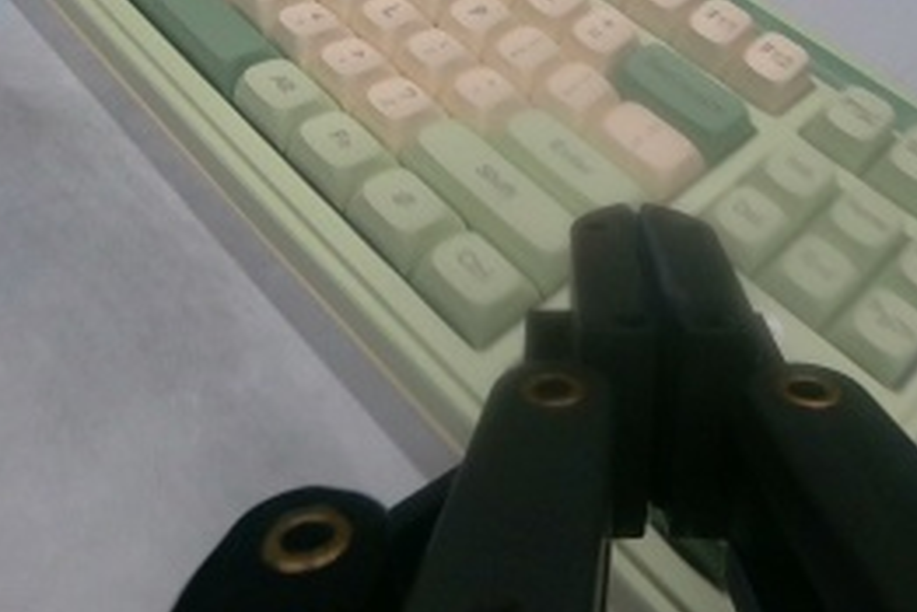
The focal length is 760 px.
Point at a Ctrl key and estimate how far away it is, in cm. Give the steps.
Location: (467, 281)
Endpoints: (434, 248), (510, 324)
Size in pixels = sqrt((510 - 434)**2 + (324 - 248)**2) = 107 px
Actual size ~ 2.2 cm
Depth = focal length * actual size / size in pixels = 760 * 2.2 / 107 = 15.6 cm
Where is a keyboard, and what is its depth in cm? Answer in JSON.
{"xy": [435, 64], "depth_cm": 19.0}
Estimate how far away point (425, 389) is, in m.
0.154
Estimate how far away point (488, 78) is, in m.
0.190
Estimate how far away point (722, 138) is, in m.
0.185
